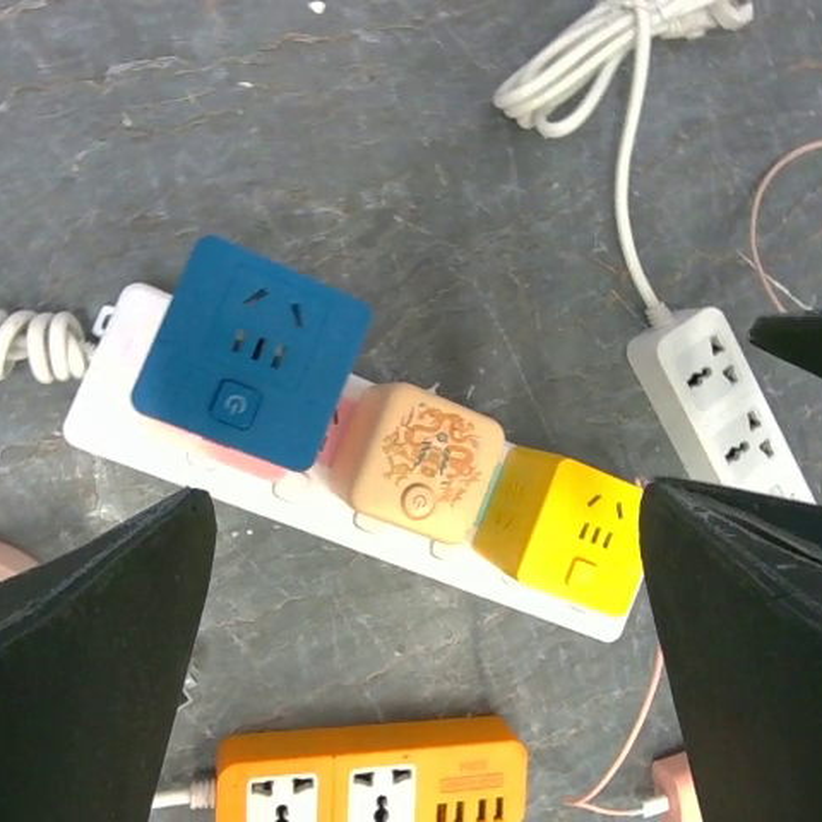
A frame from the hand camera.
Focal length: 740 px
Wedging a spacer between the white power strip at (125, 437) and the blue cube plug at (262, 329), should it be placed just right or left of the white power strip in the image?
Right.
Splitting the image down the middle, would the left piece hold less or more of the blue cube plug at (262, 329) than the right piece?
More.
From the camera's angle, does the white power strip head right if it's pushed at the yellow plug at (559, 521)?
Yes.
